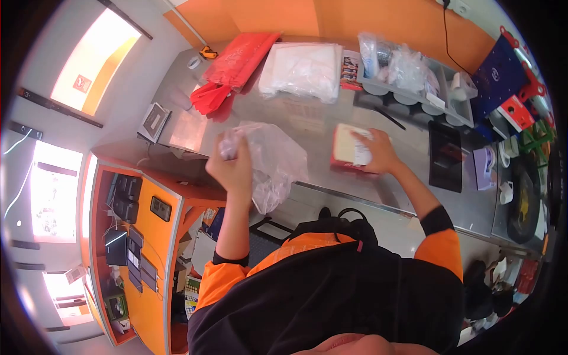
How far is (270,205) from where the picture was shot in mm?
412

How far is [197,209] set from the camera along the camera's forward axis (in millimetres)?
873

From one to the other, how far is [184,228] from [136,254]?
43.2cm

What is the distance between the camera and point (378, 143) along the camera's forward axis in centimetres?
44.3

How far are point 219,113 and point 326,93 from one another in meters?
0.487

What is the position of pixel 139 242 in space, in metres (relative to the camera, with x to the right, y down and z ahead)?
(-0.796, 0.323, 0.733)

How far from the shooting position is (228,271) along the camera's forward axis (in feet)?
1.035

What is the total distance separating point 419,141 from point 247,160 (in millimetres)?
721

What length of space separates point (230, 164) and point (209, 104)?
549 millimetres

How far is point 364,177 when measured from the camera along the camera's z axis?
1.953 ft

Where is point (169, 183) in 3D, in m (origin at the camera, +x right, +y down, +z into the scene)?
(-0.977, -0.004, 1.334)

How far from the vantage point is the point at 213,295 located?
10.06 inches

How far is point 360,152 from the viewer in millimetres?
459

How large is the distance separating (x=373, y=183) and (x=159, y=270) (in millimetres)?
1063

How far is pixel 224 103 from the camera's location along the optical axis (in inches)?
28.56

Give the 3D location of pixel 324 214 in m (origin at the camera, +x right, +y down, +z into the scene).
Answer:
(0.297, 0.228, 1.320)

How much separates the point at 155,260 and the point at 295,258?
85.0 centimetres

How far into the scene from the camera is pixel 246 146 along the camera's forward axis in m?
0.274
